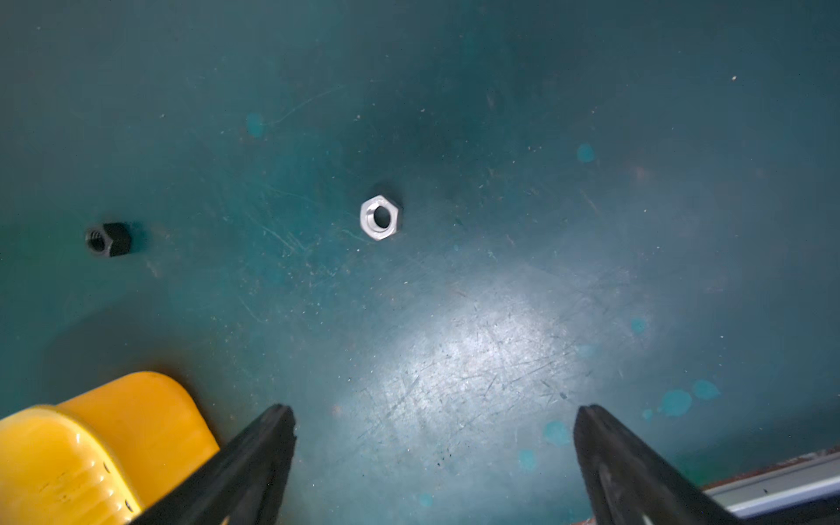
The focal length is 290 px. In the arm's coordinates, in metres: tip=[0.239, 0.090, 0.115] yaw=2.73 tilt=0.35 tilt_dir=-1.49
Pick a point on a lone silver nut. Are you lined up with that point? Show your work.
Lone silver nut: at (381, 217)
Where the gripper would land: (451, 313)
Offset right in the picture: about -0.047 m
Offset up in the picture: about 0.059 m
Picture right, in the arm's axes = (cos(yaw), sin(yaw)) = (cos(2.73), sin(2.73)) = (-0.916, 0.400)
Picture up, in the arm's axes = (-sin(yaw), cos(yaw)) = (-0.400, -0.916)
Move = offset right * picture right + offset up * picture up = -0.047 * (-0.916, 0.400) + 0.059 * (-0.400, -0.916) = (0.019, -0.073) m
Target = tip + move = (0.239, 0.090) + (0.019, -0.073) = (0.258, 0.017) m
Length of the move = sqrt(0.019^2 + (-0.073)^2) = 0.075 m
Lined up (within 0.02 m)? 0.075 >= 0.02, so no
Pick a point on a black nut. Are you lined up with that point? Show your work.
Black nut: at (108, 239)
Where the gripper would land: (451, 313)
Offset right in the picture: about -0.253 m
Offset up in the picture: about 0.044 m
Picture right, in the arm's axes = (cos(yaw), sin(yaw)) = (cos(2.73), sin(2.73)) = (-0.916, 0.400)
Picture up, in the arm's axes = (-sin(yaw), cos(yaw)) = (-0.400, -0.916)
Move = offset right * picture right + offset up * picture up = -0.253 * (-0.916, 0.400) + 0.044 * (-0.400, -0.916) = (0.214, -0.142) m
Target = tip + move = (0.239, 0.090) + (0.214, -0.142) = (0.453, -0.052) m
Length of the move = sqrt(0.214^2 + (-0.142)^2) = 0.257 m
Lined up (within 0.02 m)? 0.257 >= 0.02, so no
